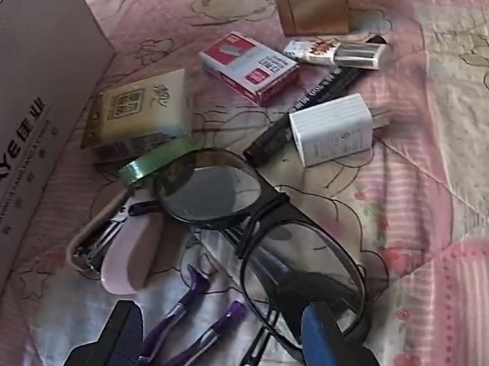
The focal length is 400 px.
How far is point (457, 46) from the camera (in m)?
0.24
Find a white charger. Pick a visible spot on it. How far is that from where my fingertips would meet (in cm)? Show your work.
Where the fingertips would meet: pixel (224, 317), depth ~ 12.9 cm
White charger: pixel (334, 129), depth ~ 20.5 cm
Forward = object depth - fingertip depth = 20.5 - 12.9 = 7.6 cm
Right of the fingertips ~ 6.0 cm
Down from the fingertips ~ -7.8 cm
Distance = sqrt(forward**2 + right**2 + down**2) = sqrt(7.6**2 + 6.0**2 + (-7.8)**2) = 12.4 cm
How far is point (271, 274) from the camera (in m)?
0.20
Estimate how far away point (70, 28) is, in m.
0.28
